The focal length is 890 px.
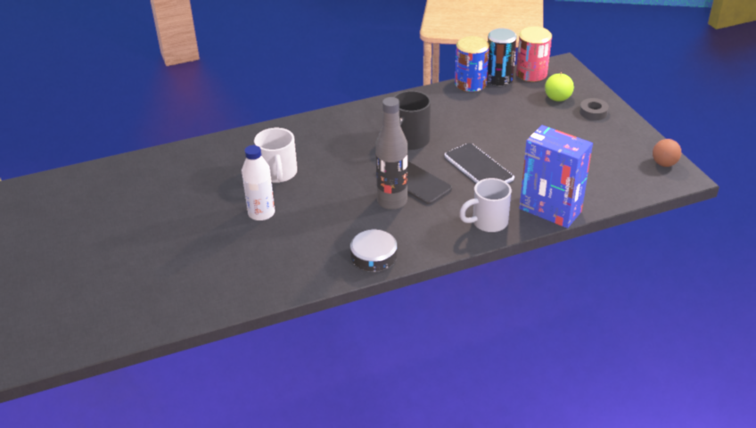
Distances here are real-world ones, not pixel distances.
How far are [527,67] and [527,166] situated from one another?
483 mm

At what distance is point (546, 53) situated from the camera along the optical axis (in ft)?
6.805

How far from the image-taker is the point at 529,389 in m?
2.557

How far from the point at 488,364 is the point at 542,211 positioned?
3.321 ft

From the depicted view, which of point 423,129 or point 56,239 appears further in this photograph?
point 423,129

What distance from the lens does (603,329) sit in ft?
8.947

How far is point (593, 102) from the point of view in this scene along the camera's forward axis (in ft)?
6.597

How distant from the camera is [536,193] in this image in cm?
170.6

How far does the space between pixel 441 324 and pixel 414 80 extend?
1.429m

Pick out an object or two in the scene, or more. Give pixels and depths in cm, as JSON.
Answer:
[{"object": "bottle", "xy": [257, 185], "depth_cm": 168.8}]

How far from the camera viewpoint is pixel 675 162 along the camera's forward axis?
1.825 m

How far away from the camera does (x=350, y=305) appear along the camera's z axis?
282.7 centimetres

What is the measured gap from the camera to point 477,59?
79.74 inches

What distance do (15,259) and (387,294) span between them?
4.574ft

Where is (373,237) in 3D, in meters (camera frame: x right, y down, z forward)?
(-0.007, 0.043, 1.645)

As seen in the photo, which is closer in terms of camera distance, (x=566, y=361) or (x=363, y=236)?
(x=363, y=236)

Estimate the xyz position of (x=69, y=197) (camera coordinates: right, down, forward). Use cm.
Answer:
(-62.4, -3.3, 181.1)

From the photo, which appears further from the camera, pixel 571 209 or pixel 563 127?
pixel 563 127
